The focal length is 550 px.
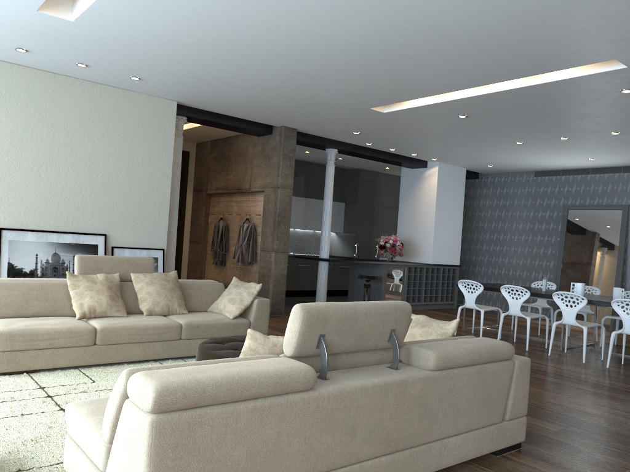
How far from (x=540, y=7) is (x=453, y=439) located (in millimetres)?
2974

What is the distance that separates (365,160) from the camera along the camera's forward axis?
11.5 m

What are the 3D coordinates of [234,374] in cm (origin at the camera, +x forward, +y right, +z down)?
(216, -32, 55)

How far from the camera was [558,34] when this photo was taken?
4.29 m

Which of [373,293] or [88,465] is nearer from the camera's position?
[88,465]

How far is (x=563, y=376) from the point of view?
18.8 ft

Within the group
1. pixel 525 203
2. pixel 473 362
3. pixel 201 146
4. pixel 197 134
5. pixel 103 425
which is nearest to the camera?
pixel 103 425

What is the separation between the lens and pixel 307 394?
235cm

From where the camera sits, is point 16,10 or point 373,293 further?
point 373,293

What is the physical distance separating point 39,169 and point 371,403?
5.35 metres

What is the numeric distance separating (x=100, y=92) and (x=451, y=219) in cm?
727

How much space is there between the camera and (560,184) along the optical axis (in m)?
10.9

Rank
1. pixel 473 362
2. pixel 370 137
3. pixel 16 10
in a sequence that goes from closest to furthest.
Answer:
1. pixel 473 362
2. pixel 16 10
3. pixel 370 137

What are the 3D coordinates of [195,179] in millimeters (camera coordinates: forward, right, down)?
(10735, -2354, -1120)

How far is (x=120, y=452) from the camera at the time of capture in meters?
2.09

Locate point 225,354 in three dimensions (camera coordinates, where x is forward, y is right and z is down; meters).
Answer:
(4.01, -0.66, 0.88)

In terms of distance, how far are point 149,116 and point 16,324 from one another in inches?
140

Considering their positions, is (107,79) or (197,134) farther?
(197,134)

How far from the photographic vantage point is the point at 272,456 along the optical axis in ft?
7.35

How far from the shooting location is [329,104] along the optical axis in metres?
7.00

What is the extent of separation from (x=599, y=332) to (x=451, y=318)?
250 centimetres

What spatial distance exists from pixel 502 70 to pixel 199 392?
446 centimetres

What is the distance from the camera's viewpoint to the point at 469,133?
8093mm
